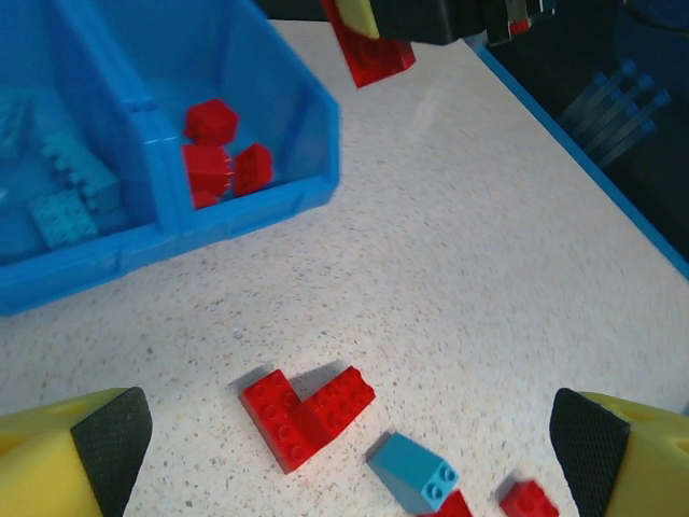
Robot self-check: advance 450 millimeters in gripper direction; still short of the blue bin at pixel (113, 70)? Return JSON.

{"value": false}

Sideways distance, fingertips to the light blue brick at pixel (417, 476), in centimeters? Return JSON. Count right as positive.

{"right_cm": 4.7}

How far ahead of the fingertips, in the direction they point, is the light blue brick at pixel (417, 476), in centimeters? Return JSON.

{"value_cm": 12.1}

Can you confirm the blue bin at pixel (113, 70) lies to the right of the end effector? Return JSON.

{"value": false}

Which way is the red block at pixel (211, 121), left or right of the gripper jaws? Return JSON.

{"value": "left"}

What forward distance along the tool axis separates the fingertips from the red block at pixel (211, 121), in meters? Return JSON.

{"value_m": 0.343}

